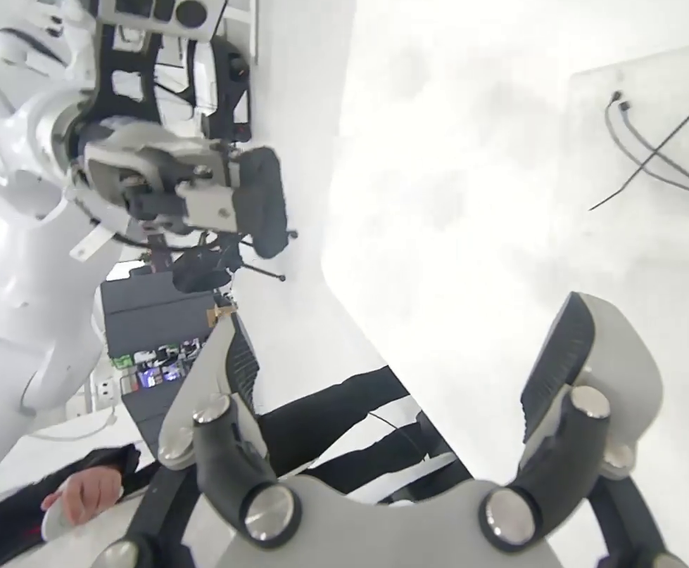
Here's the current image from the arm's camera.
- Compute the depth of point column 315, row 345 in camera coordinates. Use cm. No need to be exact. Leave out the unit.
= 251
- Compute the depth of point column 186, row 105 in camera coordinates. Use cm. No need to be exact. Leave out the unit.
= 273
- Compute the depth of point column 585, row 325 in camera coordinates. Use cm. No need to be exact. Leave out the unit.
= 7
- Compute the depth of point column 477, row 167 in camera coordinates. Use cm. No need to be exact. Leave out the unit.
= 26
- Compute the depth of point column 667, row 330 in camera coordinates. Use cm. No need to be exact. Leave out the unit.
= 16
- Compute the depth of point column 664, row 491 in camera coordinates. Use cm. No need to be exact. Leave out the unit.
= 17
